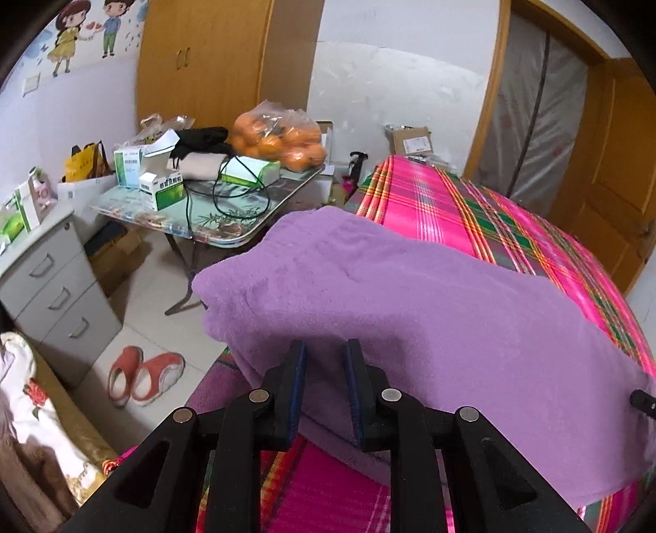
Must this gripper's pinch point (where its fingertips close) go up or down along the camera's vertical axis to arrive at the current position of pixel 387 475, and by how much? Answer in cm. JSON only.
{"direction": "down", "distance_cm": 5.1}

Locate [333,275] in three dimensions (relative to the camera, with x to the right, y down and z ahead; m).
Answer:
(0.005, -0.004, 0.165)

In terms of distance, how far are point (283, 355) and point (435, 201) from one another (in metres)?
0.336

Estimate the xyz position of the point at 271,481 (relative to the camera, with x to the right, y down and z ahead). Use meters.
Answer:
(-0.024, 0.086, 0.081)

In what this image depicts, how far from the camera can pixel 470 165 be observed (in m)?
1.140

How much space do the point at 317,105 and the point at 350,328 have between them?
1.490 meters

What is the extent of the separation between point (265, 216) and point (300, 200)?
760 mm

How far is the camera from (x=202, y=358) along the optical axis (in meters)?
0.828

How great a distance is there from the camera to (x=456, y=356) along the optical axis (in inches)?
5.12

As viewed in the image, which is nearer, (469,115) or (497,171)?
(469,115)

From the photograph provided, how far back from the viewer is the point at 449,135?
1089 millimetres

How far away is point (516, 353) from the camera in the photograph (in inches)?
5.23

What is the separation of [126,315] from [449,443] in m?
1.257

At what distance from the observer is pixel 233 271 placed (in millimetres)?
140

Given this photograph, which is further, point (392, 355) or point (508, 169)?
point (508, 169)

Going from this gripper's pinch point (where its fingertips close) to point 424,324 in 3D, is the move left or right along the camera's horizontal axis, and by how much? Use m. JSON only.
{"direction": "right", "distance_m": 0.060}

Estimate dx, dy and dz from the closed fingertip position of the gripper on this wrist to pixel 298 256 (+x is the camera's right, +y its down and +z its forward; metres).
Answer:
(-0.018, -0.052, 0.038)

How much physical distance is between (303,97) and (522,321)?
4.746 feet

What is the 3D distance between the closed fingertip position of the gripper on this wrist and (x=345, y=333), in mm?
13

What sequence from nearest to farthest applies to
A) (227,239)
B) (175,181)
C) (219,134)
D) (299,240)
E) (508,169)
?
(299,240) → (227,239) → (175,181) → (219,134) → (508,169)

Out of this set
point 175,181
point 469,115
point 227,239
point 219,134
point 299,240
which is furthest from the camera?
point 469,115

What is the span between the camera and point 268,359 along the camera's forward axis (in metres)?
0.117

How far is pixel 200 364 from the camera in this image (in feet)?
2.653

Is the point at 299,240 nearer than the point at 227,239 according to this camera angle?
Yes

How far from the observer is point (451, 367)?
12.5 cm

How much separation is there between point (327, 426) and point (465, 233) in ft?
0.948

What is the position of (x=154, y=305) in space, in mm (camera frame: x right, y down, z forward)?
(-781, 109, 952)
